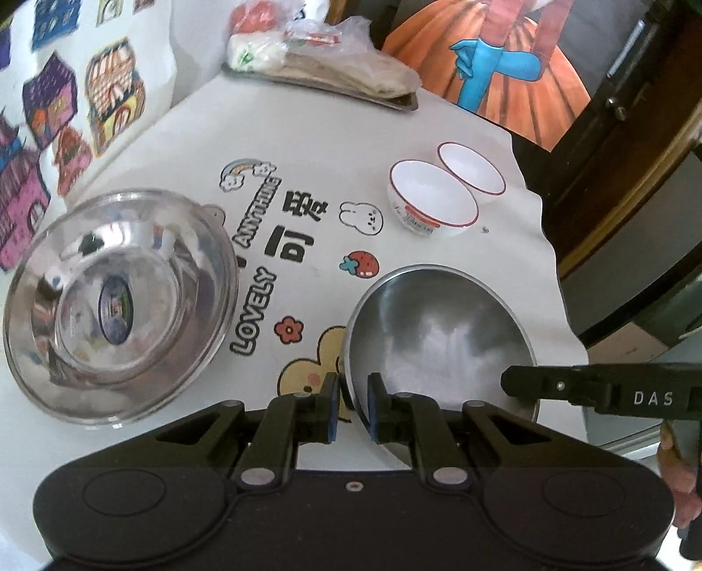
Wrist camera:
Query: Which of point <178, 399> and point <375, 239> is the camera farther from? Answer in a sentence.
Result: The more distant is point <375, 239>.
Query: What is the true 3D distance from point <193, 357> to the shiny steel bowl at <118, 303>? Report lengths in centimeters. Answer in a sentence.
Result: The distance is about 7.6 centimetres.
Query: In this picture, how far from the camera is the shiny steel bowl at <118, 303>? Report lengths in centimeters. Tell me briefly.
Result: Approximately 17.0 centimetres.
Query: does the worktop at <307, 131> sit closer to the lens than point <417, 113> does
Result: Yes.
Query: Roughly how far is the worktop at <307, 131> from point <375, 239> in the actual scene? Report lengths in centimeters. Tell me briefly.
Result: Best guess: 17.0 centimetres.
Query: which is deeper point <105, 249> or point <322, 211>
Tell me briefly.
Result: Looks like point <322, 211>.
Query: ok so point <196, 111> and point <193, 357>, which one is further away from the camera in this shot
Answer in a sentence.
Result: The farther one is point <196, 111>.
